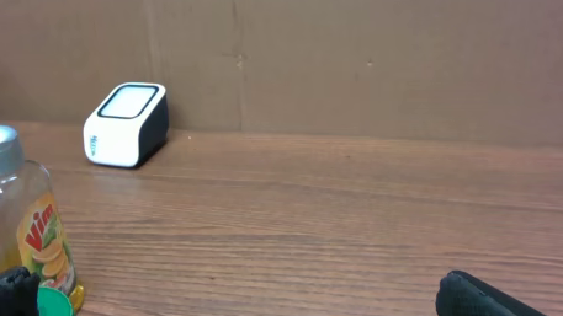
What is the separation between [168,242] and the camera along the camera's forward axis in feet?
1.322

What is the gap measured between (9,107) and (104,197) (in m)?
0.416

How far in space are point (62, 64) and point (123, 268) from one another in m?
0.463

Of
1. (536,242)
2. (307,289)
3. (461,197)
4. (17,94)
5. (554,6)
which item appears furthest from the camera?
(17,94)

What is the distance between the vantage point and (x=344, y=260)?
38.2 cm

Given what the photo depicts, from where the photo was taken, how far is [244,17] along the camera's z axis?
1.899ft

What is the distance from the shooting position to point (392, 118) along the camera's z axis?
0.612m

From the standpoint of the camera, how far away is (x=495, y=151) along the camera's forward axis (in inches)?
22.90

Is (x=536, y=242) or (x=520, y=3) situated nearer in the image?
(x=536, y=242)

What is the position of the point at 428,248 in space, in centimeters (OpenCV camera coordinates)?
(13.8, 8.6, 39.6)

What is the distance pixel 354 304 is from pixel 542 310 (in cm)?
14.4

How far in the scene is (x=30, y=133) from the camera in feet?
2.192

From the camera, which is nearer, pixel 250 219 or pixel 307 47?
pixel 250 219

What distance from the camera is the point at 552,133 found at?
0.586 meters

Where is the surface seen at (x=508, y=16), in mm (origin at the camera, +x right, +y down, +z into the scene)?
(289, -182, 529)

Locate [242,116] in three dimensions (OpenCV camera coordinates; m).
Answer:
(-0.065, -0.069, 0.649)

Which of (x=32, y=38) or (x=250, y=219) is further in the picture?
(x=32, y=38)

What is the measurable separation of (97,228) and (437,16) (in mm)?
500

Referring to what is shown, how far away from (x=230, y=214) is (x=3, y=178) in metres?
0.239

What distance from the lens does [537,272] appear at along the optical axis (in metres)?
0.369

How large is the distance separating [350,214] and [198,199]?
0.176 metres

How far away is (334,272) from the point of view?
1.205 ft

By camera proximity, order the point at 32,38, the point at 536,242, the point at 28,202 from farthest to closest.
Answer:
the point at 32,38, the point at 536,242, the point at 28,202
